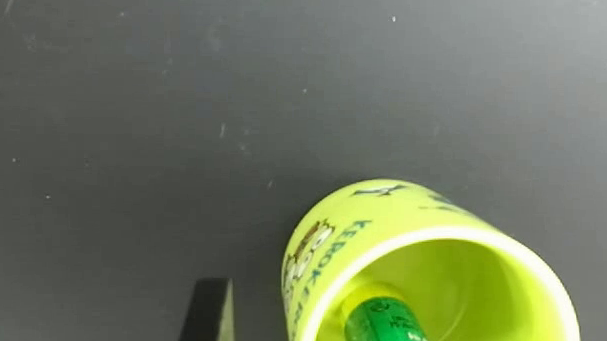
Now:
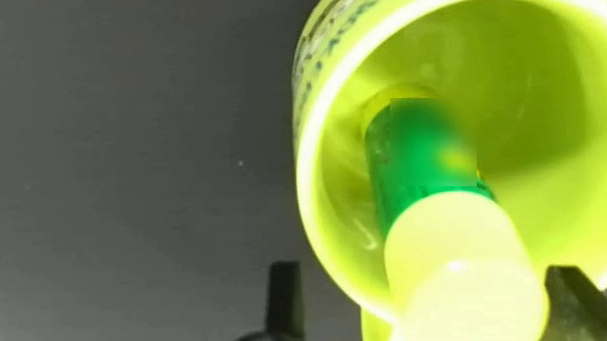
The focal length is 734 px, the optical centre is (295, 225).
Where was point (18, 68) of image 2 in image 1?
[57, 292]
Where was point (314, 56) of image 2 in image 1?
[302, 279]
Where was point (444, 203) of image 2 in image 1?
out of view
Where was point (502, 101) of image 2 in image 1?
[450, 291]
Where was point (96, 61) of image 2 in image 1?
[121, 282]
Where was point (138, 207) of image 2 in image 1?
out of view
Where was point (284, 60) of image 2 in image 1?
[273, 270]
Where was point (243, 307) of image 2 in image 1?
out of view
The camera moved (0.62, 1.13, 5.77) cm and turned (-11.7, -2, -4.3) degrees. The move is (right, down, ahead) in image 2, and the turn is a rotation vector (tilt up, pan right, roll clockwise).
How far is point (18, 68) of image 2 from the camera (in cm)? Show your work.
Same point in image 1: (57, 292)
Lens distortion: small
With the camera's turn undone = (57, 292) rotated by (11.7, 2, 4.3) degrees = (85, 125)
Parallax in x = 85 - 18 = 67 px
Pixels from centre = 85 - 295 = -210 px
Depth = (focal length * move right - pixels from centre * move ahead) / parallax = (734 * 0.62 - (-210) * 5.77) / 67 = (455.08 - (-1211.7)) / 67 = 1666.78 / 67 = 24.9 cm
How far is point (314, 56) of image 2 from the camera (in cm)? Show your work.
Same point in image 1: (302, 279)
Lens distortion: small
With the camera's turn undone = (302, 279) rotated by (11.7, 2, 4.3) degrees = (329, 130)
Parallax in y = 130 - 56 = 74 px
Pixels from centre = 130 - 225 = -95 px
Depth = (focal length * move down - pixels from centre * move ahead) / parallax = (734 * 1.13 - (-95) * 5.77) / 74 = (829.42 - (-548.15)) / 74 = 1377.57 / 74 = 18.6 cm
